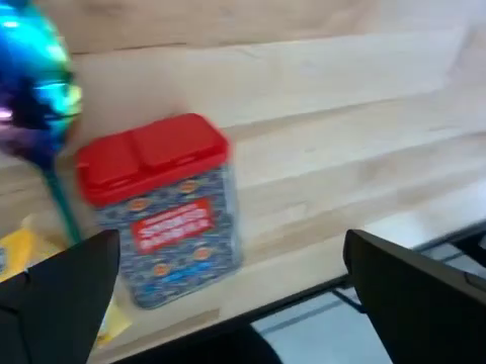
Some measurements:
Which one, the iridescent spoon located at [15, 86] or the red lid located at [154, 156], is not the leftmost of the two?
the red lid

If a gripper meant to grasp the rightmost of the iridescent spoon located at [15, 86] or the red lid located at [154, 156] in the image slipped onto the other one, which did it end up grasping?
the iridescent spoon

